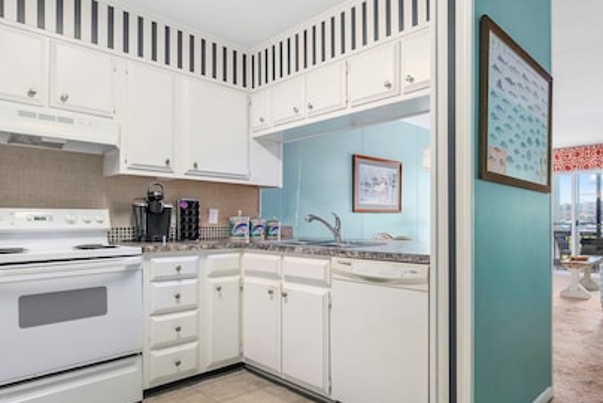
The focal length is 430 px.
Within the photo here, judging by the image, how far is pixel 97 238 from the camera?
115 inches

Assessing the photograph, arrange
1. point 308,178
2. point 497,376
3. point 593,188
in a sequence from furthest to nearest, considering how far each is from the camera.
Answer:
point 593,188 > point 308,178 > point 497,376

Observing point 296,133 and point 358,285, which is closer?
point 358,285

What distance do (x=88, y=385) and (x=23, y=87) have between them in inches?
65.4

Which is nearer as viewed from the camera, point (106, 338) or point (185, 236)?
point (106, 338)

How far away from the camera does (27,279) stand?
2168 millimetres

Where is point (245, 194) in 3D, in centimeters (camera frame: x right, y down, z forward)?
(-46, -5, 374)

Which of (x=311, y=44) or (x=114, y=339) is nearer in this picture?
(x=114, y=339)

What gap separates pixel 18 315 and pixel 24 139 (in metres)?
1.02

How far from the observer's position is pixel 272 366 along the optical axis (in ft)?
8.74

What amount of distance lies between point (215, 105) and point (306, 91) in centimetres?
75

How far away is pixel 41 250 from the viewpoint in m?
2.62

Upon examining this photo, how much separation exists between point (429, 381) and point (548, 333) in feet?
3.32

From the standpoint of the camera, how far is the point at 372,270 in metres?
2.02

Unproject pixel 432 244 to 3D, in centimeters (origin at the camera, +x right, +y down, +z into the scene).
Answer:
(54, 18, 171)

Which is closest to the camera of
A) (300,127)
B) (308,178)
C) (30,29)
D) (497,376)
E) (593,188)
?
(497,376)

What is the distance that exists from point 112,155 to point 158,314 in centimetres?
108

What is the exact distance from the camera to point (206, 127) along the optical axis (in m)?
3.28

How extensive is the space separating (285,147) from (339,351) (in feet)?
6.57

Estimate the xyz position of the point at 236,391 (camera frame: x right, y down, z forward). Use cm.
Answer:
(-38, 116, 260)

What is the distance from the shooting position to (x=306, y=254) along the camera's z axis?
95.7 inches

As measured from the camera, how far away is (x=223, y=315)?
2845 mm

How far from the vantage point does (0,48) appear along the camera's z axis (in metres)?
2.52
